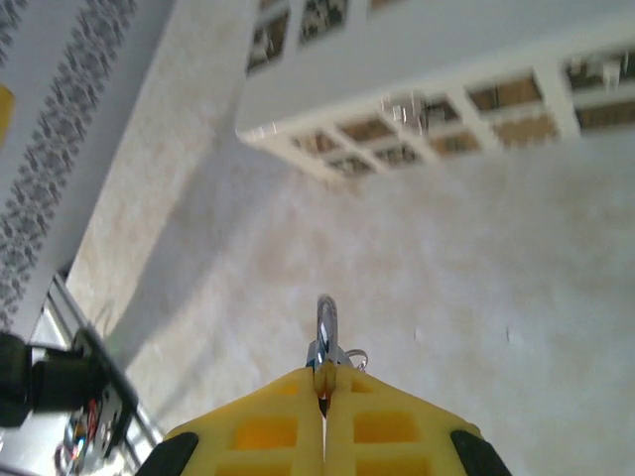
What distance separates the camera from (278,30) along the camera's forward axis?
25.0 cm

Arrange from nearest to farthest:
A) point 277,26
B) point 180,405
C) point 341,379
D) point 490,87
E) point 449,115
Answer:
point 341,379 < point 490,87 < point 449,115 < point 277,26 < point 180,405

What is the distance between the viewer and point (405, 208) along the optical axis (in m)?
0.254

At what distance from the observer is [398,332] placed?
0.770ft

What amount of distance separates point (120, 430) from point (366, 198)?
357mm

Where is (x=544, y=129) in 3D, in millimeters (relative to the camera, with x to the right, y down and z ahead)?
(114, -57, 194)

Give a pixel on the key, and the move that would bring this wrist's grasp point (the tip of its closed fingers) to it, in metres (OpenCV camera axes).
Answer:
(326, 327), offset (0.002, -0.015, -0.001)

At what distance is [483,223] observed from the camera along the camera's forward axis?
21.8 centimetres

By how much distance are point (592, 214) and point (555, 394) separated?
86 millimetres

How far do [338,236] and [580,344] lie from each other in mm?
159

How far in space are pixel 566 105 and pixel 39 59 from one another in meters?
0.739

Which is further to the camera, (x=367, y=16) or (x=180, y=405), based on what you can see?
(x=180, y=405)

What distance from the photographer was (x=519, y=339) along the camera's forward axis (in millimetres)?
191

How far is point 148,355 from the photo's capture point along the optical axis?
417 millimetres

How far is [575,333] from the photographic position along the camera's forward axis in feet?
0.580

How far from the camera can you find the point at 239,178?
0.389 m

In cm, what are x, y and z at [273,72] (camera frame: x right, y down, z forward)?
(-2.8, -10.5, 24.2)

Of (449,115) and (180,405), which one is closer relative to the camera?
(449,115)
